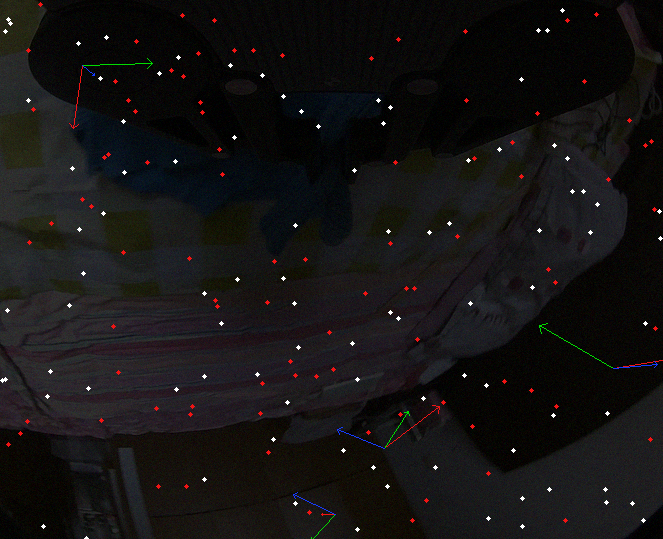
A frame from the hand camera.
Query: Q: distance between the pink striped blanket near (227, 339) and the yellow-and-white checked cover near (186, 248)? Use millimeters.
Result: 238
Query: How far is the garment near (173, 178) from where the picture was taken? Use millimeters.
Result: 250
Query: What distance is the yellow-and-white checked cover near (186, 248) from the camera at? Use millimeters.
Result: 326
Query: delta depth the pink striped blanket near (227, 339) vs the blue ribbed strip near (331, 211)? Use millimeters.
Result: 348
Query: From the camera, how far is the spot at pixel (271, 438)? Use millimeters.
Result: 1730
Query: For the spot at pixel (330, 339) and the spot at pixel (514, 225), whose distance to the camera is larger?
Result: spot at pixel (330, 339)
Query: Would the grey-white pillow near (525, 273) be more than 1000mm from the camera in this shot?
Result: No.
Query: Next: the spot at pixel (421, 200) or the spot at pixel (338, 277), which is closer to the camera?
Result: spot at pixel (421, 200)
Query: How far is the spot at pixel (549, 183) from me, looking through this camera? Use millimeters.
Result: 464
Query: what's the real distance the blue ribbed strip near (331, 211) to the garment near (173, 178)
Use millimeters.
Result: 177
